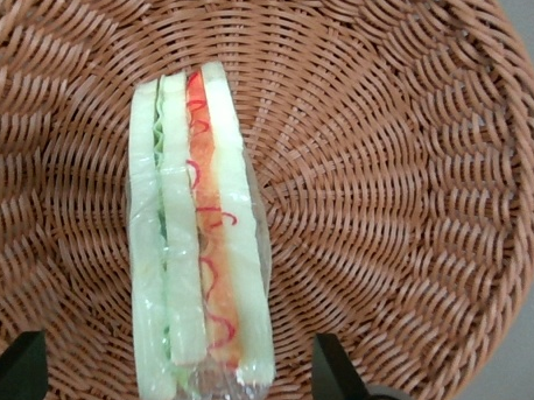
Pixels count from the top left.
Should the operator aim the camera further left or right to push the round reddish-brown wicker basket at x=400, y=142 out of the frame sooner? Format: JSON

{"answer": "left"}

Was the camera aimed too far left to have the round reddish-brown wicker basket at x=400, y=142 centred? Format: JSON

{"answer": "yes"}

